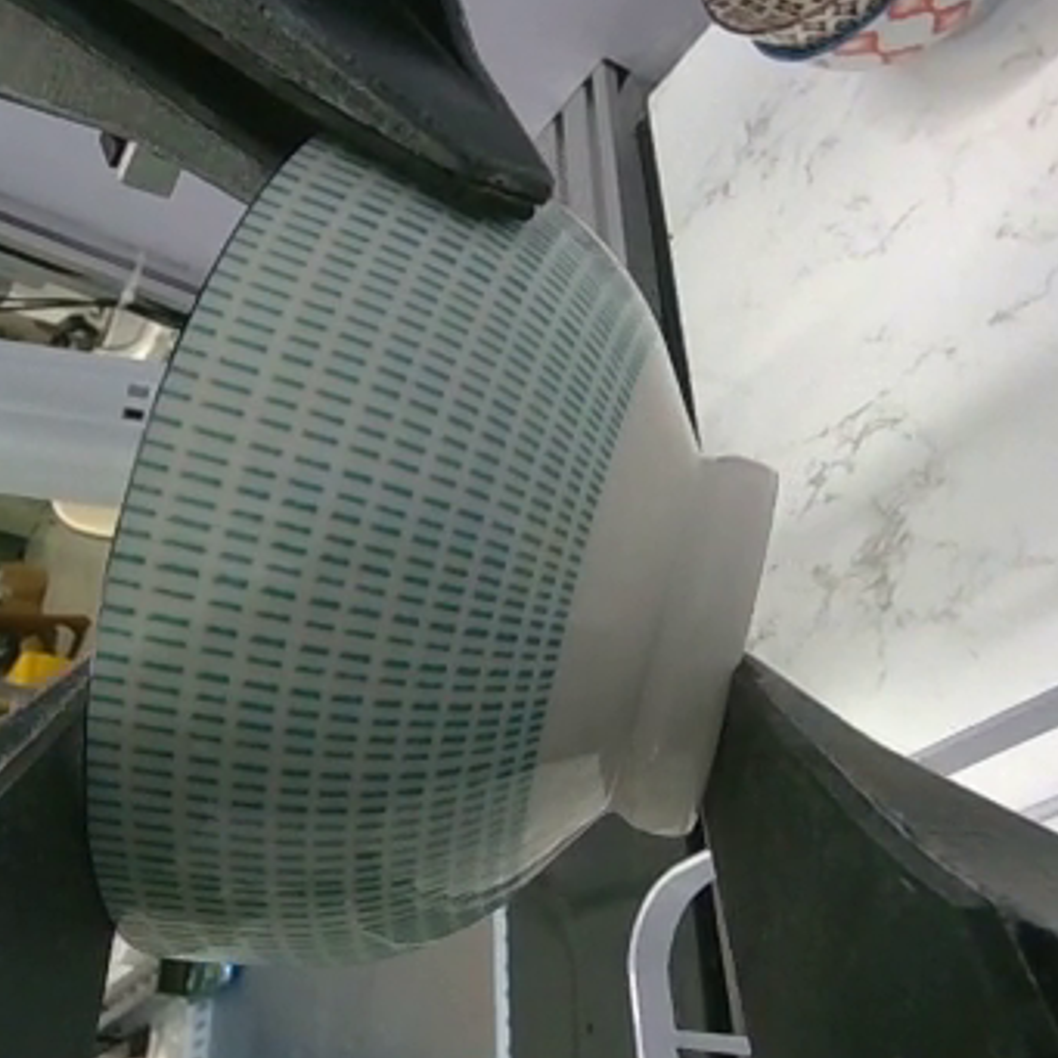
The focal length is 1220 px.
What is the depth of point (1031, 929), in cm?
6.6
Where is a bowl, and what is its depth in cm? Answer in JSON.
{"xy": [432, 578], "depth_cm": 11.7}
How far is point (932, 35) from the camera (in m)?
0.413
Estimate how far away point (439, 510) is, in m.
0.117
